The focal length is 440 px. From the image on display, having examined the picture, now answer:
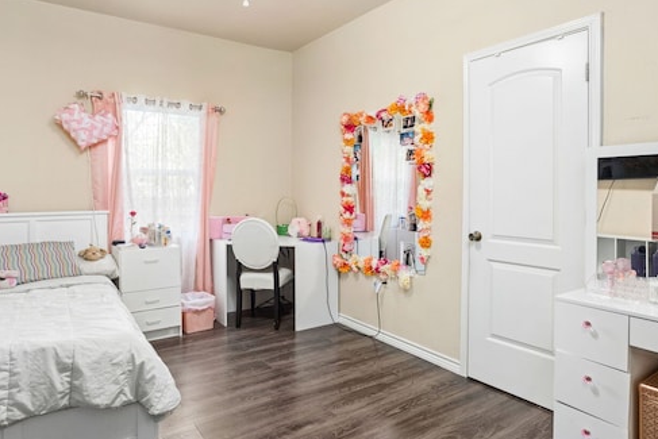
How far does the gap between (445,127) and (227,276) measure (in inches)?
96.5

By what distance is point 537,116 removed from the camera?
254 centimetres

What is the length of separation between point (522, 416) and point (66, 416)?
231 cm

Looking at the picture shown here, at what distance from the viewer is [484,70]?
2.80 m

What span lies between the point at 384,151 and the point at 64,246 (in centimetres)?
267

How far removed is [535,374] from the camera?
2.61m

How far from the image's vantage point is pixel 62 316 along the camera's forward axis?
2.43 metres

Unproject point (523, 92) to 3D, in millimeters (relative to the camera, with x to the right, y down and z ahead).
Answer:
(1177, -770, 2589)

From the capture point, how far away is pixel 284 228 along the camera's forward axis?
4.66 metres

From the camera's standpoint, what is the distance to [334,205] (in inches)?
170

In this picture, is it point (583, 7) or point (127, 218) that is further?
point (127, 218)

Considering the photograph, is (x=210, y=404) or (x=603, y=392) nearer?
(x=603, y=392)

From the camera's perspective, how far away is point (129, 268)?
3689mm

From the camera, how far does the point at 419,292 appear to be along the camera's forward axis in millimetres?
3385

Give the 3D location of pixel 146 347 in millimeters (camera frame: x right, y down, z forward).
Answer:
(-883, 618, 2205)

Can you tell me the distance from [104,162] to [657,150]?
400 centimetres

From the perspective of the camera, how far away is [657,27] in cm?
200

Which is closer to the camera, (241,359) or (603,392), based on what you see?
(603,392)

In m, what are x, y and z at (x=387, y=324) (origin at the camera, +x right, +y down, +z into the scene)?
(0.49, 0.87, 3.70)

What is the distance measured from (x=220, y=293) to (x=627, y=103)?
3.56m

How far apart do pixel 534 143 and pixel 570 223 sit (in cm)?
51

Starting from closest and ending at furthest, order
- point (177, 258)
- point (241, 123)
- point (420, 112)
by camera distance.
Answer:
point (420, 112) → point (177, 258) → point (241, 123)

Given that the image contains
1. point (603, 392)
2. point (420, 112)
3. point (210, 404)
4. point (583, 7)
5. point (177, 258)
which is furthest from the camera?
point (177, 258)
